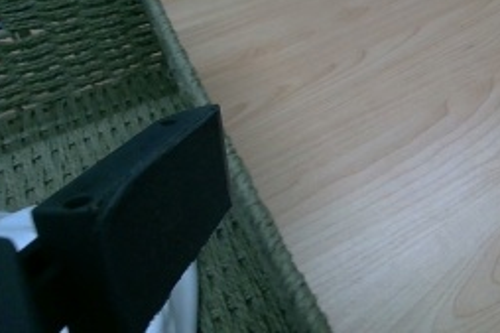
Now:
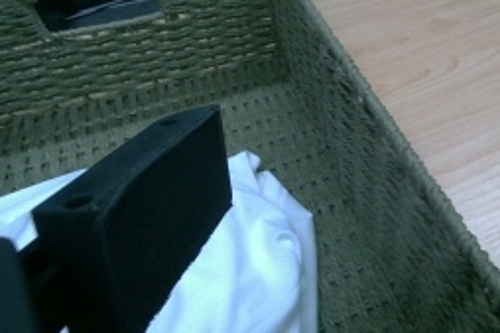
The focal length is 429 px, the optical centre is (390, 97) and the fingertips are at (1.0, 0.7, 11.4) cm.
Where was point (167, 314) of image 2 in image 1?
out of view
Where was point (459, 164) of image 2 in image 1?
[363, 165]
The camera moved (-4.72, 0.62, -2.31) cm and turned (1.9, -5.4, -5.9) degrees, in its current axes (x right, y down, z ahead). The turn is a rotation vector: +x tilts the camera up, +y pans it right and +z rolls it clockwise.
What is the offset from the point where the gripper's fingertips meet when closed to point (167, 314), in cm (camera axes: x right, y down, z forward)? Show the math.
Same point in image 1: out of view, so can't triangulate
Estimated depth ≈ 18.2 cm
Right of the camera ≈ -9.6 cm
Down from the camera ≈ 9.3 cm
Offset = (right, down, depth) − fingertips = (-9.6, 9.3, 18.2) − (1.0, 0.7, 11.4) = (-10.6, 8.6, 6.8) cm
Is that point where the fingertips would close? no
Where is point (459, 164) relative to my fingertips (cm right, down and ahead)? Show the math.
Same point in image 1: (363, 165)
Lens distortion: small
Without the rotation = (363, 165) rotated by (-1.9, 5.4, 5.9) degrees = (396, 178)
Disparity in x = 396 − 459 = -63 px
Pixels from centre = 396 − 390 = 6 px
Depth = (focal length × move right − pixels from centre × move ahead) ÷ disparity = (429 × (-4.72) − 6 × (-2.31)) ÷ (-63) = (-2024.88 − (-13.86)) ÷ (-63) = -2011.02 ÷ (-63) = 31.9 cm
Right of the camera = (x − centre x) × depth ÷ focal length = (459 − 390) × 31.9 ÷ 429 = 5.1 cm
Down from the camera = (y − centre y) × depth ÷ focal length = (164 − 97) × 31.9 ÷ 429 = 5.0 cm
Offset = (right, down, depth) − fingertips = (5.1, 5.0, 31.9) − (1.0, 0.7, 11.4) = (4.1, 4.3, 20.5) cm
Is that point where the fingertips would close? no
